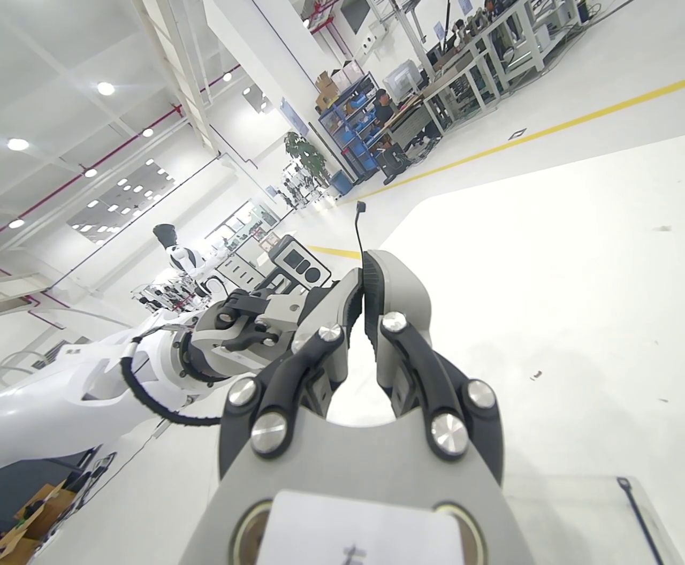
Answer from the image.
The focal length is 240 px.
Does the tray at <562, 514> appear closer to the camera than the surface at <344, 269> in this picture? Reply YES or NO. YES
What's the z-distance of the surface at <474, 406> from the camera? approximately 0.07 m
Who's closer to the camera, the surface at <277, 165> or the surface at <516, 151>? the surface at <516, 151>
Work out which of the surface at <218, 308> and the surface at <136, 68> is closer to the camera. the surface at <218, 308>
distance camera the surface at <218, 185> approximately 5.85 m
how far away is the surface at <344, 269> from the tray at <562, 514> approximately 2.43 m
